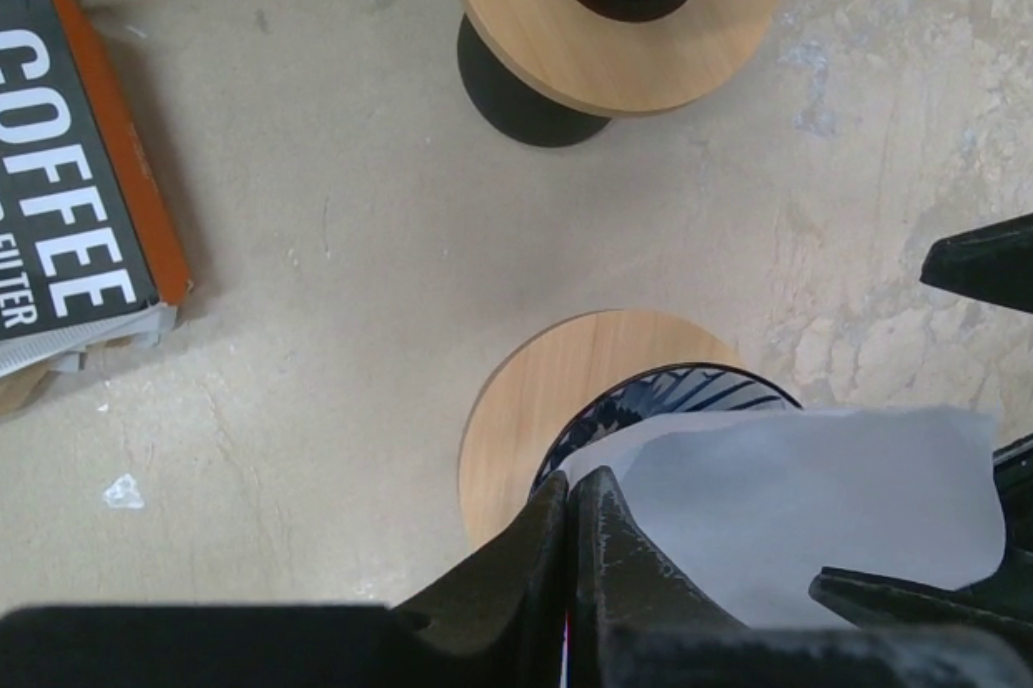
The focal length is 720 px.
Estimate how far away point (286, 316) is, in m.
0.350
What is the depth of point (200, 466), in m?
0.344
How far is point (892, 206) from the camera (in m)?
0.446
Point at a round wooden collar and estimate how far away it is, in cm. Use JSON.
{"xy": [593, 351], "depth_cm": 25.0}
